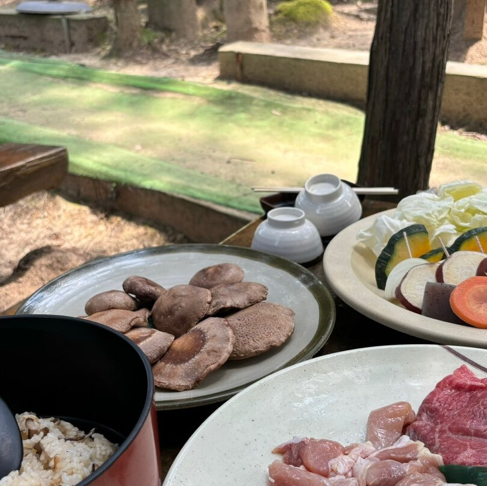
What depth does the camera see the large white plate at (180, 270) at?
About 40 inches.
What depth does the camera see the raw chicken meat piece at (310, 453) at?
About 29 inches.
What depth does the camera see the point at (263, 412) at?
About 30 inches.
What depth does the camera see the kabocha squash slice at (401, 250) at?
About 39 inches.
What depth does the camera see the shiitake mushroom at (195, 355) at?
About 32 inches.
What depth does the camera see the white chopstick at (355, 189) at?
About 47 inches.
